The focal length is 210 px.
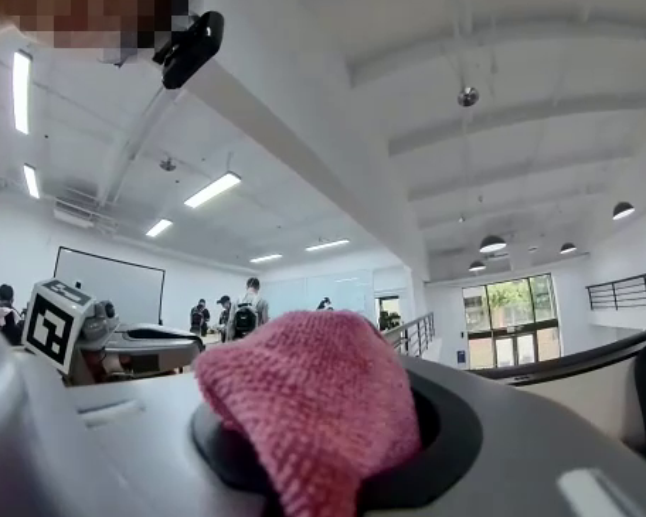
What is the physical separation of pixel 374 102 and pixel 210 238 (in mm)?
6268

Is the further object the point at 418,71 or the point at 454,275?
the point at 454,275

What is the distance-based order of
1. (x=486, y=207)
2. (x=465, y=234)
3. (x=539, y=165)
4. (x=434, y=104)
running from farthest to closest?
1. (x=465, y=234)
2. (x=486, y=207)
3. (x=539, y=165)
4. (x=434, y=104)

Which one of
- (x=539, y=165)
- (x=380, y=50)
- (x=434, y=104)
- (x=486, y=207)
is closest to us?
(x=380, y=50)

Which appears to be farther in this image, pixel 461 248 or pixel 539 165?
pixel 461 248

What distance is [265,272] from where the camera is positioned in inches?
291.52

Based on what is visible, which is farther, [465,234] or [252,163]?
[465,234]

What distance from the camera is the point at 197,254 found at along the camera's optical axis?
619.2cm

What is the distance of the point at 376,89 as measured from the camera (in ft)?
7.022

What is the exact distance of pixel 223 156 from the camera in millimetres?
3218

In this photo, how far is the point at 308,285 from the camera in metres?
6.521

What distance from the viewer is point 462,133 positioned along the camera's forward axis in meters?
2.530

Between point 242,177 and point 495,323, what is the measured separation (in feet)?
26.896

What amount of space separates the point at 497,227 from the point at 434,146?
4208mm

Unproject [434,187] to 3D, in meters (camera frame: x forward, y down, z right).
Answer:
(3.984, -1.484, 2.316)

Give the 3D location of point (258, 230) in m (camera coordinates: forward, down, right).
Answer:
(6.312, -0.837, -1.938)

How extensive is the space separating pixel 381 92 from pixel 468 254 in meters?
6.082

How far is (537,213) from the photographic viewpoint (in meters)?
4.152

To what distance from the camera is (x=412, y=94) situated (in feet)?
6.996

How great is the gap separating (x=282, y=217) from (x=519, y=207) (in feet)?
19.911

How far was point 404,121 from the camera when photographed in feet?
8.464

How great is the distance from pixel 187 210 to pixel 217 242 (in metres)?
2.106

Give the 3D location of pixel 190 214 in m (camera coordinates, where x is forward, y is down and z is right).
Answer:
(5.154, -1.108, -3.484)
